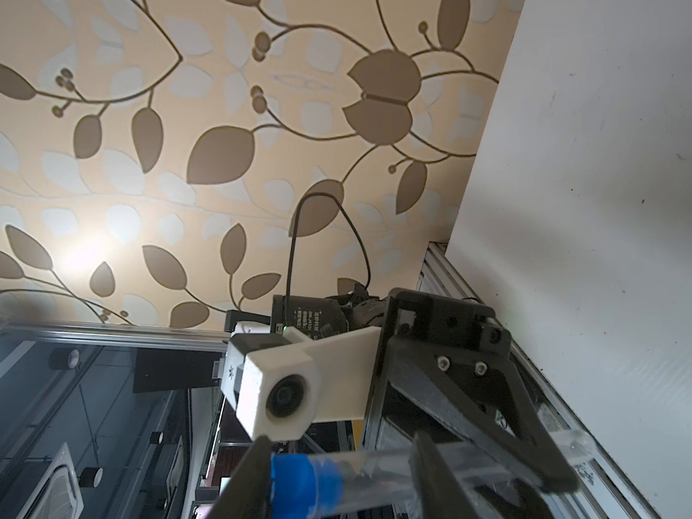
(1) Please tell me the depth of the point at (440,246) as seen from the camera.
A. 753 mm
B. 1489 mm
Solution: A.
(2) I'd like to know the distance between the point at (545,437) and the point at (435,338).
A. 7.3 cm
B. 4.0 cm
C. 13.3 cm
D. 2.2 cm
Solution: A.
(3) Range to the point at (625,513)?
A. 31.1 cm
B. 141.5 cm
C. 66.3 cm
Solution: A.
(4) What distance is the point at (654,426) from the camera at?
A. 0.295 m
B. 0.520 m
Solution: A.
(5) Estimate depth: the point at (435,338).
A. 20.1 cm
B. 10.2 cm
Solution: A.
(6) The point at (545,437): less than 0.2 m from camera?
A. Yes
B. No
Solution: A.
